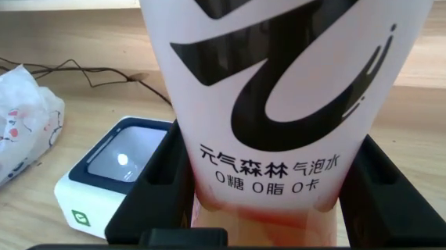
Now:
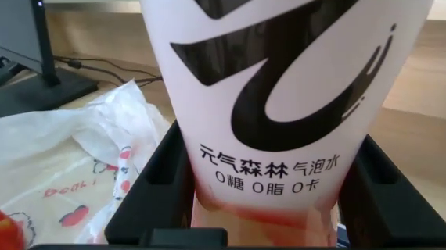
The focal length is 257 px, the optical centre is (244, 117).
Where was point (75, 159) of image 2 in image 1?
out of view
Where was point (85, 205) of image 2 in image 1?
out of view
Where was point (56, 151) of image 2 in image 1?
out of view
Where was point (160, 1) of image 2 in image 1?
on the gripper
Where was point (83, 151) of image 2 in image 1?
out of view
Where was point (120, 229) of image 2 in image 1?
on the gripper
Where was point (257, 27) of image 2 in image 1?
on the gripper
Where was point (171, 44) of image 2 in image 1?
on the gripper
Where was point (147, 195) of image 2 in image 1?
on the gripper
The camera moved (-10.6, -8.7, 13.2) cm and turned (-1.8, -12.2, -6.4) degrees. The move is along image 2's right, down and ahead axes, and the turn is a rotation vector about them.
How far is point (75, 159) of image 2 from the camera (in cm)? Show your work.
Same point in image 1: out of view, so can't triangulate
Estimated depth: about 36.5 cm
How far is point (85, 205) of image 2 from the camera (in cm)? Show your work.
Same point in image 1: out of view, so can't triangulate
Estimated depth: about 29.7 cm
